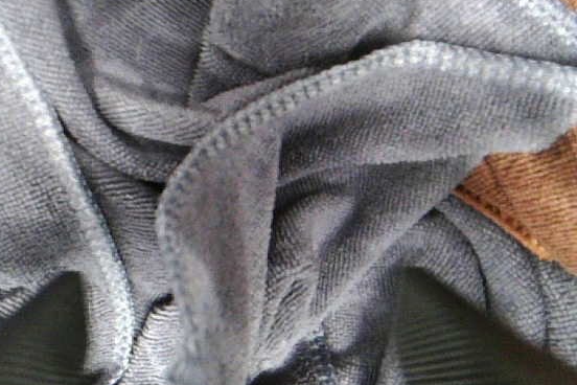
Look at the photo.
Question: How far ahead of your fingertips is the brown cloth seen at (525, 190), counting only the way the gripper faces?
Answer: Along the gripper's pointing direction, the brown cloth lies ahead of the fingertips by 0.7 inches.

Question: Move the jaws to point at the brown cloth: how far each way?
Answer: To point right at the brown cloth, I need to shift 2.8 inches right and 0.9 inches up.

